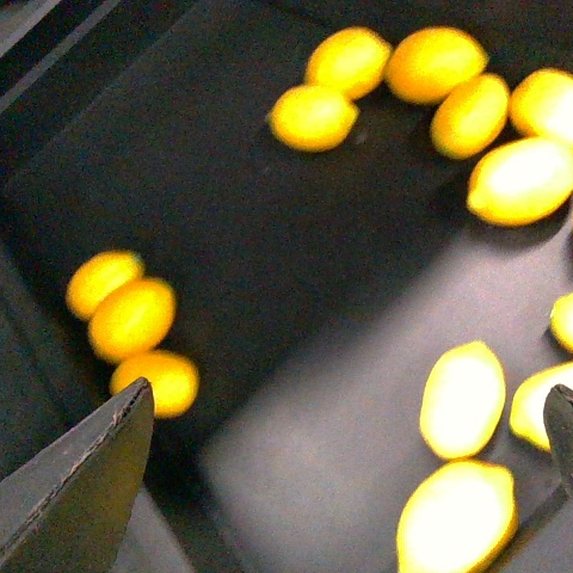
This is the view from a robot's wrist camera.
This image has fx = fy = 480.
Q: Given the gripper's current pointing direction, how far ahead of the fingertips is the plump lemon at (435,59)? I need it in cm. Roughly is fine.
A: 41 centimetres
Q: sideways and vertical correction to aim the gripper at the plump lemon at (435,59)? I need it in cm. Roughly is fine.
A: 11 centimetres right and 4 centimetres up
